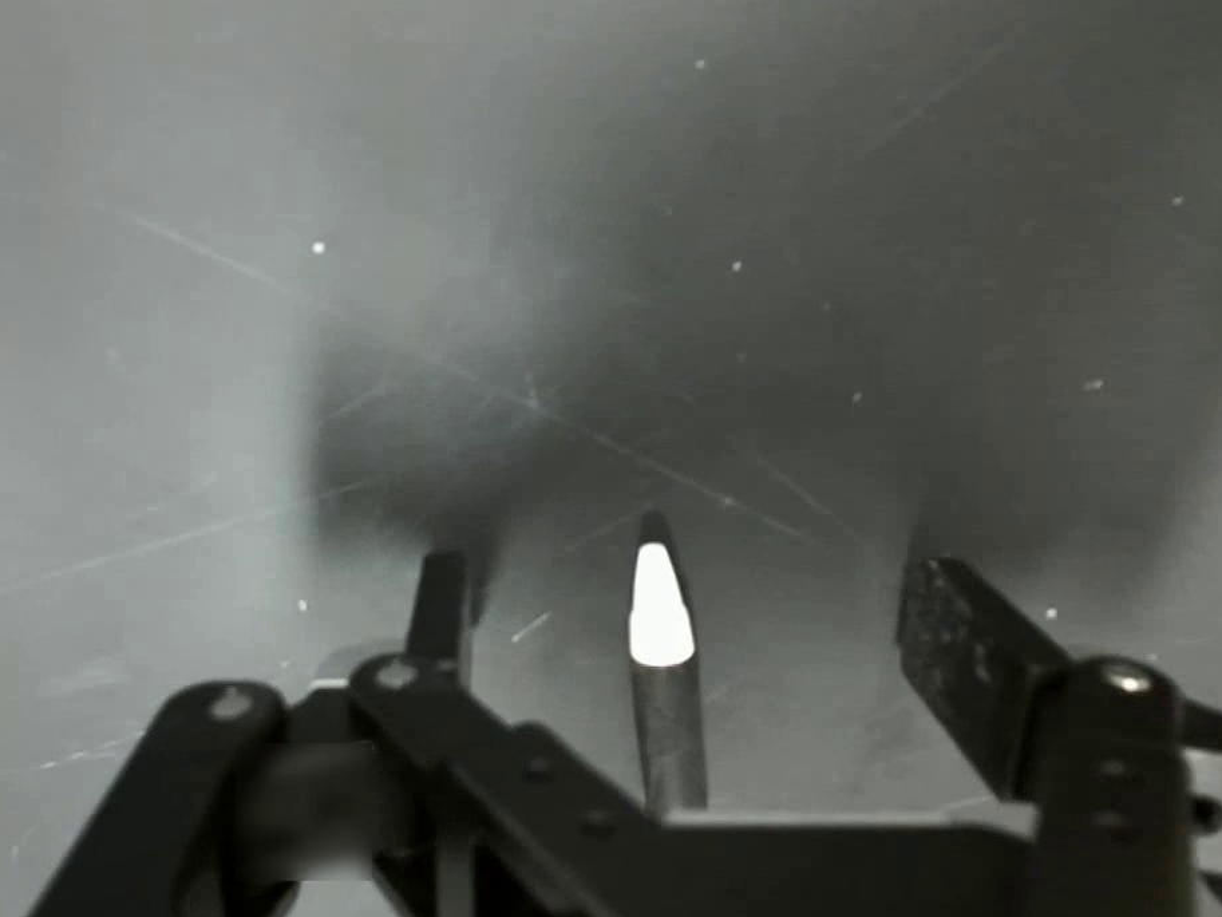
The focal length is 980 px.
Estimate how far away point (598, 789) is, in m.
0.091
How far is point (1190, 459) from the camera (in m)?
0.161
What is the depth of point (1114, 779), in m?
0.093
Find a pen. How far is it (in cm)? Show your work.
Location: (667, 696)
Edge pixels: (630, 666), (697, 661)
Size in the image = sqrt((697 - 630)^2 + (666 - 661)^2) = 67 px
True size ≈ 1.2 cm
Depth = focal length * true size / size in the image = 980 * 1.2 / 67 = 17.6 cm
